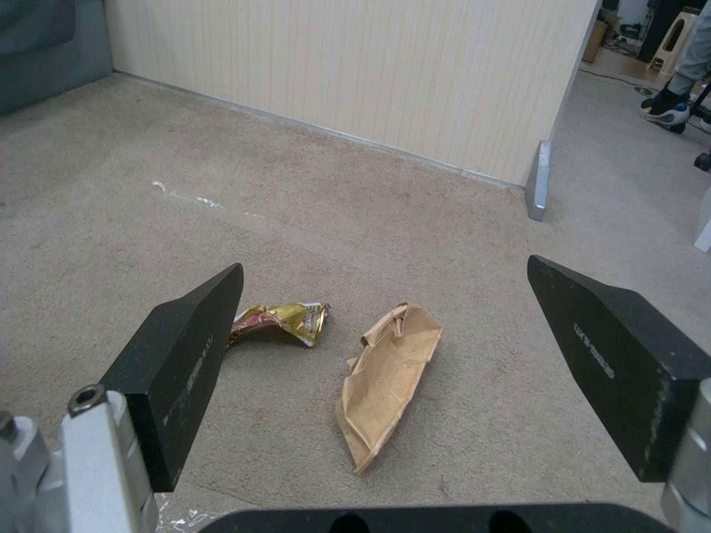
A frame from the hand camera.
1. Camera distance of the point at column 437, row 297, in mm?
643 millimetres.
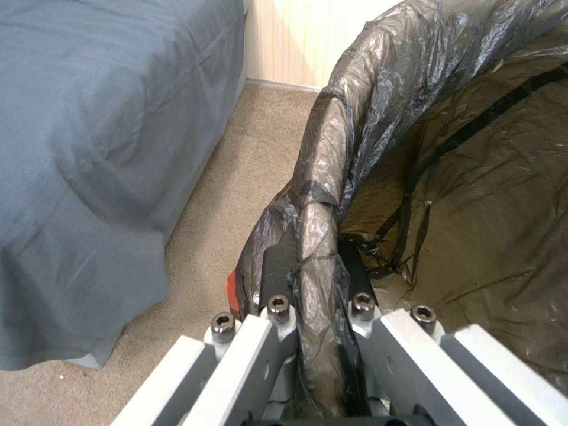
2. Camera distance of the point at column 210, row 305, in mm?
550 millimetres.
